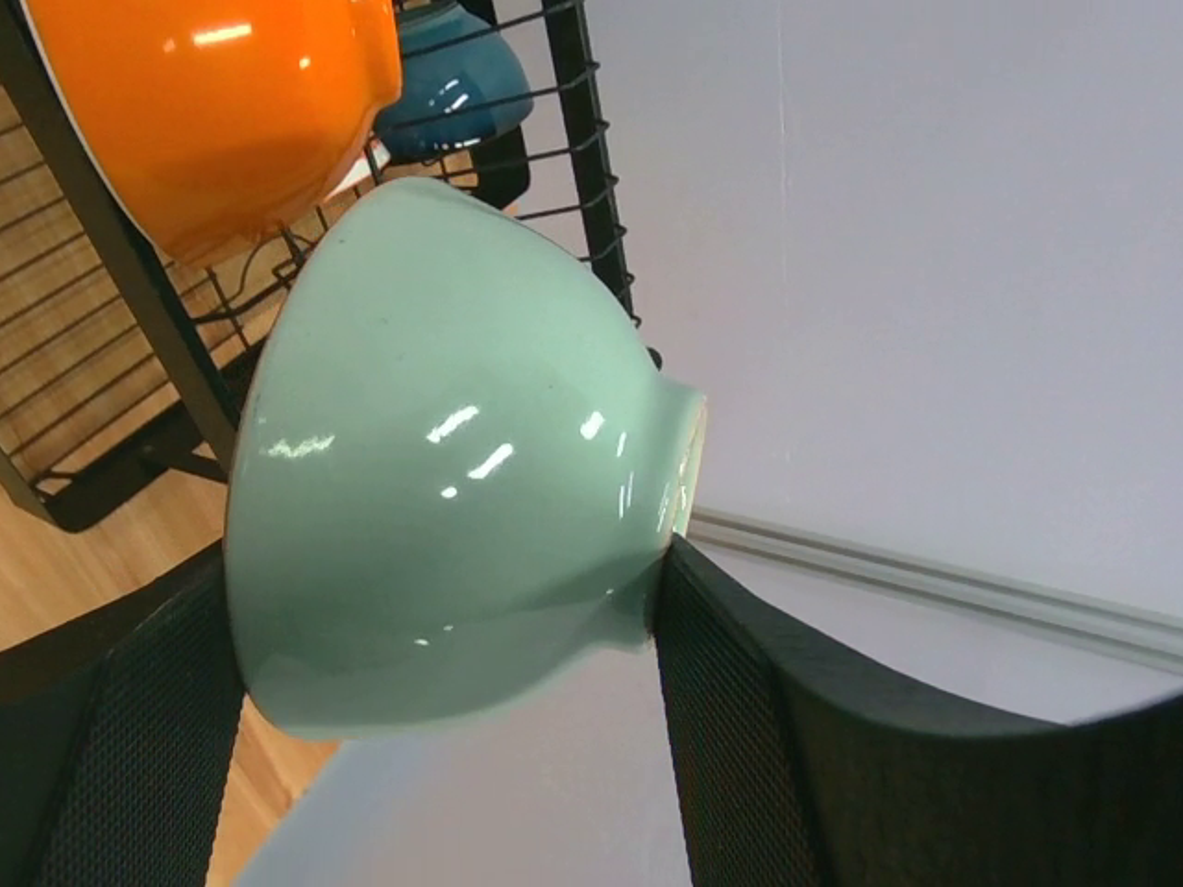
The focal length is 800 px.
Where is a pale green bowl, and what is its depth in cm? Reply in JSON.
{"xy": [470, 433], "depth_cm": 12.3}
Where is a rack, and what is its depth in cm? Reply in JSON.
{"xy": [78, 346], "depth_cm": 41.6}
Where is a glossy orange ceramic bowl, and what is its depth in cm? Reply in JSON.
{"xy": [226, 93], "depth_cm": 15.4}
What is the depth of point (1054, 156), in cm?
47.5
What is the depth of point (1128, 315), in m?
0.505
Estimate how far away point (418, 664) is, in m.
0.129
